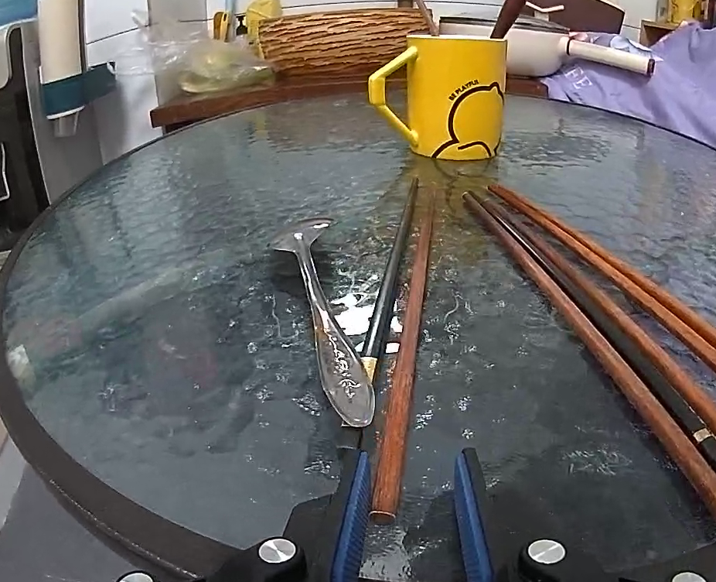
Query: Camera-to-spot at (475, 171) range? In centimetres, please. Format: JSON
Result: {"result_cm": 35.4}
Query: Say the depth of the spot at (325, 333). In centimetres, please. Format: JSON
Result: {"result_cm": 18.2}
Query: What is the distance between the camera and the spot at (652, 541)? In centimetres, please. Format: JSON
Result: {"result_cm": 9.8}
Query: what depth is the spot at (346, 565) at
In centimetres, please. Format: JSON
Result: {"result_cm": 7.7}
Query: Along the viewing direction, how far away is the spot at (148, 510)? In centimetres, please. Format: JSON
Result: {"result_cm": 12.1}
